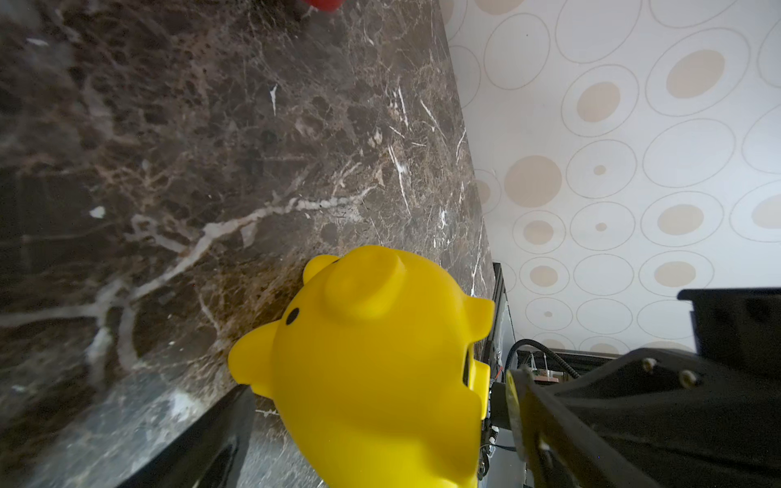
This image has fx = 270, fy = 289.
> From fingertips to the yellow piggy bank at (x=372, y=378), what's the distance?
About 1.1 centimeters
